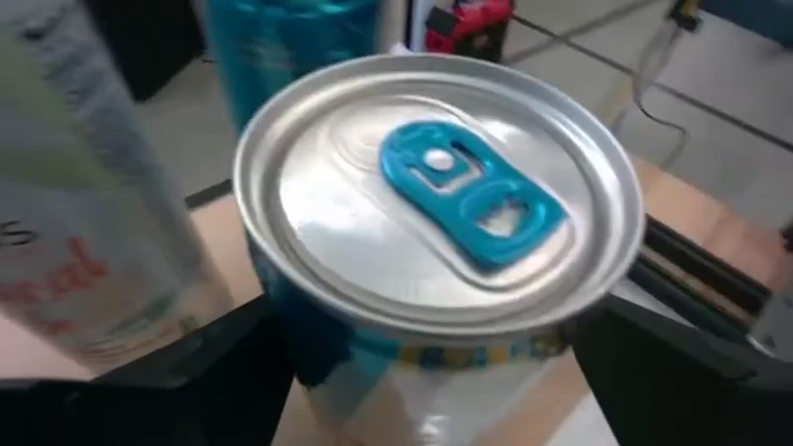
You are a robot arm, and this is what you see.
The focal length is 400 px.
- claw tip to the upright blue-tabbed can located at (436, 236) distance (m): 0.043
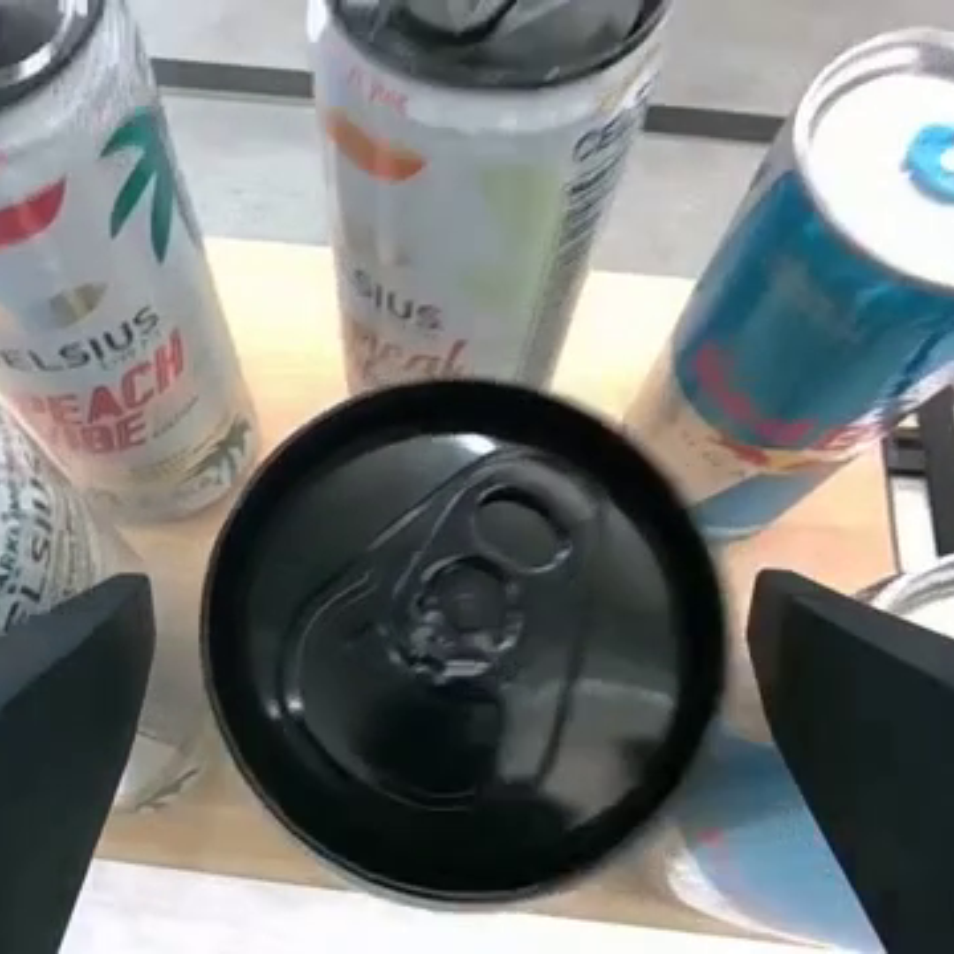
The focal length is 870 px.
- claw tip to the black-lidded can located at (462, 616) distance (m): 0.021
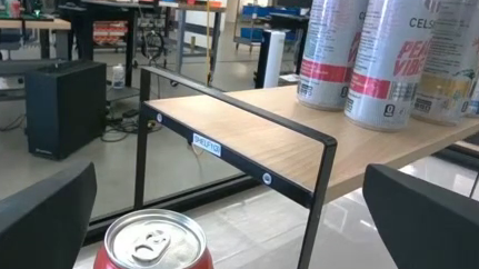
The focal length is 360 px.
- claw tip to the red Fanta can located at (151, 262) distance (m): 0.092
